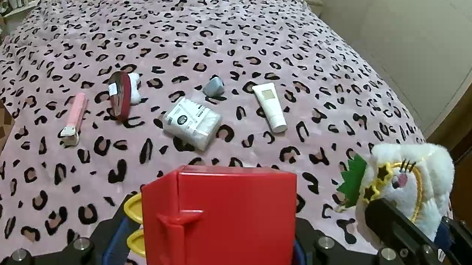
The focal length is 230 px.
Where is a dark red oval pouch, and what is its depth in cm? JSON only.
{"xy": [119, 100], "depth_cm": 38.6}
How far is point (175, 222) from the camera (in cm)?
6.9
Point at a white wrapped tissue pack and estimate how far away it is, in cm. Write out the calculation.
Location: (191, 122)
Opposite edges: (168, 110), (214, 134)
Span in pixels = √((214 - 168)² + (134 - 110)²) = 52 px
Real span ≈ 8.1 cm
Depth = focal length × real span / span in pixels = 230 × 8.1 / 52 = 35.8 cm
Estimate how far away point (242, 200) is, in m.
0.076
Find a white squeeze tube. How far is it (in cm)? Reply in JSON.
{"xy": [270, 106], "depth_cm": 40.6}
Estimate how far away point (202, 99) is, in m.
0.436
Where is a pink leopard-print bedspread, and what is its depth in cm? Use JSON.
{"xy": [173, 25], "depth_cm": 61.6}
